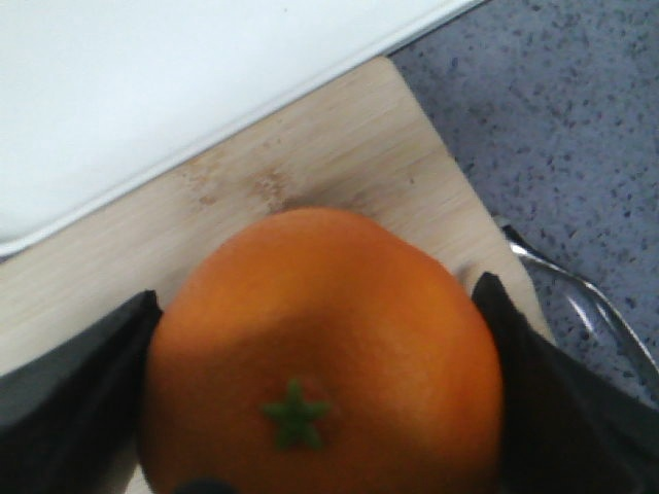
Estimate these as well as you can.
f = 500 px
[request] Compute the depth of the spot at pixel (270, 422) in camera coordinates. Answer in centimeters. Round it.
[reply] Approximately 8 cm.
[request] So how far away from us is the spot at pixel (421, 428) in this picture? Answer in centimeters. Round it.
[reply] Approximately 8 cm.
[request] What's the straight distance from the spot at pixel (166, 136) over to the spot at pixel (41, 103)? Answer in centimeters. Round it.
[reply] Approximately 4 cm.
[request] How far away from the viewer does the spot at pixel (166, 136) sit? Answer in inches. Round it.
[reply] Approximately 6 in.
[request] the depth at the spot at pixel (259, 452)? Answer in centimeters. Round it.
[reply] Approximately 8 cm.
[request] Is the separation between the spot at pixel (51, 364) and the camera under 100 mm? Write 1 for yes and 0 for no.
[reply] 1
